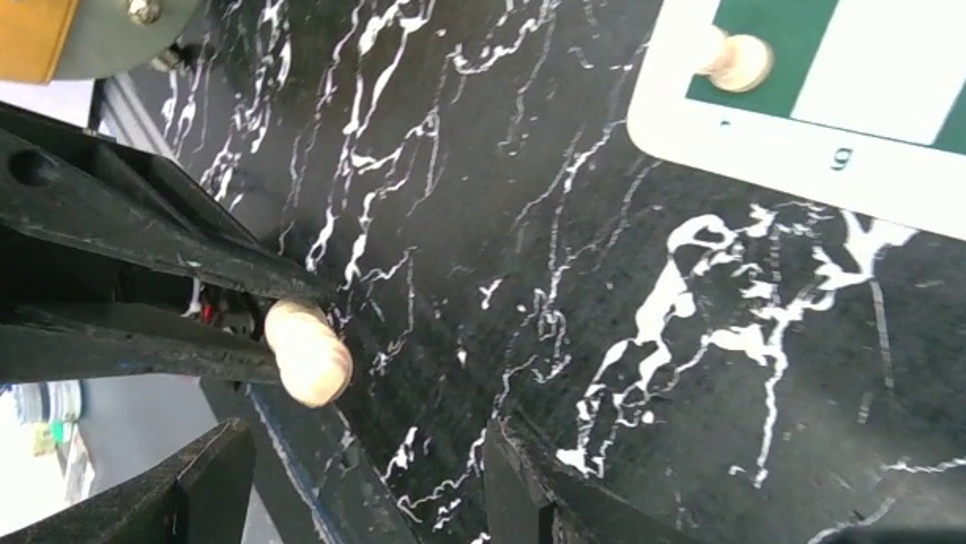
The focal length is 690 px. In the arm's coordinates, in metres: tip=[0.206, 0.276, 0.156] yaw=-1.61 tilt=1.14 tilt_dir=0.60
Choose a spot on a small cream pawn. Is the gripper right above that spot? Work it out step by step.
Small cream pawn: pixel (308, 349)
Spot straight below the gripper: (693, 388)
Error right in the image: about -0.013 m
Error up in the image: about 0.018 m
Image right, in the arm's axes = (cos(yaw), sin(yaw)) = (cos(-1.61), sin(-1.61)) = (-0.039, -0.999)
Image up, in the arm's axes = (-sin(yaw), cos(yaw)) = (0.999, -0.039)
Move = error right * image right + error up * image up = -0.013 * (-0.039, -0.999) + 0.018 * (0.999, -0.039) = (0.018, 0.012) m
New position = tip + move = (0.206, 0.276) + (0.018, 0.012) = (0.224, 0.288) m
Distance to move = sqrt(0.018^2 + 0.012^2) = 0.022 m
Lined up (within 0.02 m)? 0.022 >= 0.02, so no
